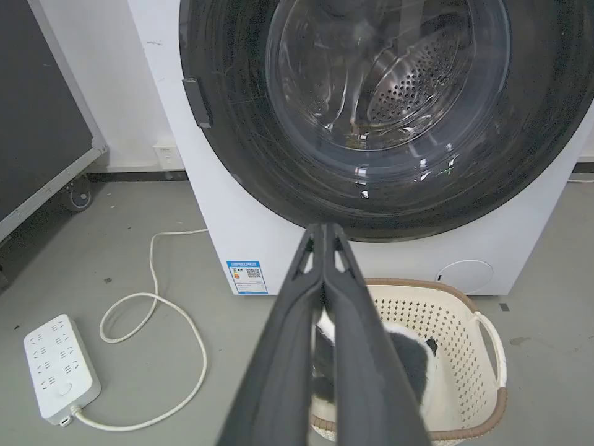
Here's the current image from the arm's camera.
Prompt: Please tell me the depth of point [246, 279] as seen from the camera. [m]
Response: Roughly 0.66 m.

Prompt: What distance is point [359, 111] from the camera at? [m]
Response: Somewhere near 0.44 m.

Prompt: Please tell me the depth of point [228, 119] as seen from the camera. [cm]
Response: Maybe 41 cm.

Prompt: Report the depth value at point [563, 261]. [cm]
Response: Around 67 cm.

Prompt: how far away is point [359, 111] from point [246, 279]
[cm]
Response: Just about 41 cm.

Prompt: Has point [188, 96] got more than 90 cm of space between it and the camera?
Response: nope

